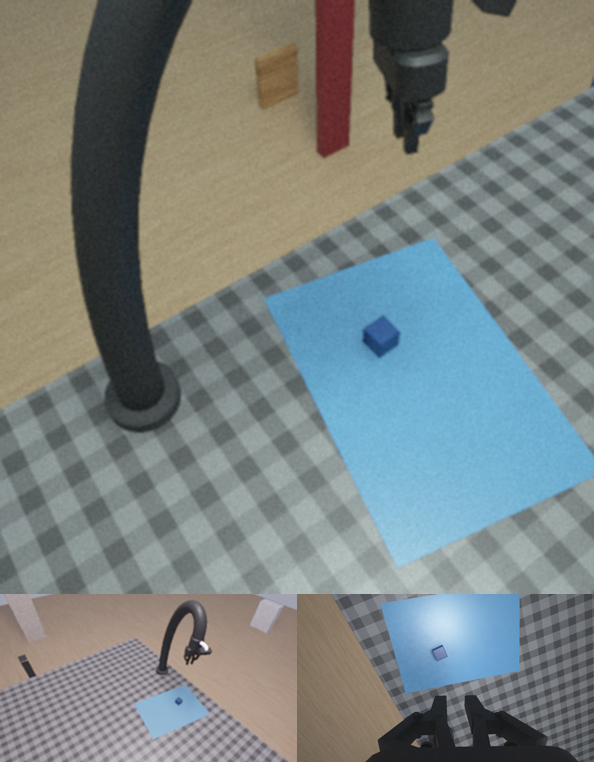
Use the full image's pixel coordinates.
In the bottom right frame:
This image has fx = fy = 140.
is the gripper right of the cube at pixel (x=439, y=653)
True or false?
true
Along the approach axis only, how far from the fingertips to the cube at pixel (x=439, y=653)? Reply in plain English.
Looking down the gripper's axis, the fingertips are behind the cube at pixel (x=439, y=653) by 28.9 centimetres.
